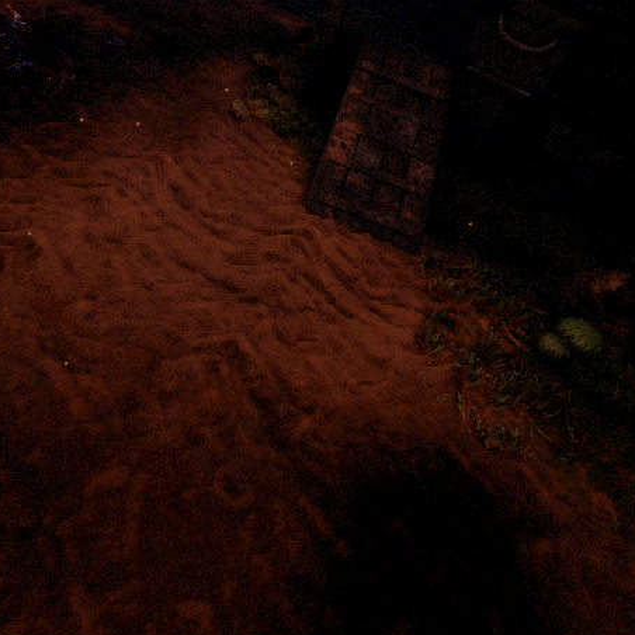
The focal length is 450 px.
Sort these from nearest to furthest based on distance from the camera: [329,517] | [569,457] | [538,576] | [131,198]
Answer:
[329,517], [538,576], [569,457], [131,198]

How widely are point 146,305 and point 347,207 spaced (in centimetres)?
206

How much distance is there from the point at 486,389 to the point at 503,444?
383 mm

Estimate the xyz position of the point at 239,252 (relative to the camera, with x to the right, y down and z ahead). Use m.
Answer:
(-0.57, -0.48, 3.23)

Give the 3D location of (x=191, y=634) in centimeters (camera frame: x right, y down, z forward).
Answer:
(-47, 117, 173)

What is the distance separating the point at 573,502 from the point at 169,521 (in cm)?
230

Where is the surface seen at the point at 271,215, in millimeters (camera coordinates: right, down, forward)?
(-385, -856, 3683)

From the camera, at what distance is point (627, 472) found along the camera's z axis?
10.1 feet

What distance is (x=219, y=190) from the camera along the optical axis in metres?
3.65

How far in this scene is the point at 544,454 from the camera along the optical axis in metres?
2.95

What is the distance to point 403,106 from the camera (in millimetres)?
4579

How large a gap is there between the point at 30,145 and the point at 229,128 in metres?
1.85

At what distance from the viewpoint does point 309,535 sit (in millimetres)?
2114

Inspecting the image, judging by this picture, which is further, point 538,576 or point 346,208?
point 346,208

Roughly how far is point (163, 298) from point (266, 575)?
1.60 meters

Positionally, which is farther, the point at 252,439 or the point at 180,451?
the point at 252,439

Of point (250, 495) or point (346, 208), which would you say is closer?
point (250, 495)

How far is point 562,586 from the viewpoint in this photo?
2406mm

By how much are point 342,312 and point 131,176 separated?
194 cm

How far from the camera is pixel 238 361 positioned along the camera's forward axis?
8.53ft

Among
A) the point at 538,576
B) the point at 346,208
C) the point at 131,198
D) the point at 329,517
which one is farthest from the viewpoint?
the point at 346,208

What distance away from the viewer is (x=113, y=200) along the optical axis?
10.3 feet

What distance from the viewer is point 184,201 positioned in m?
3.42
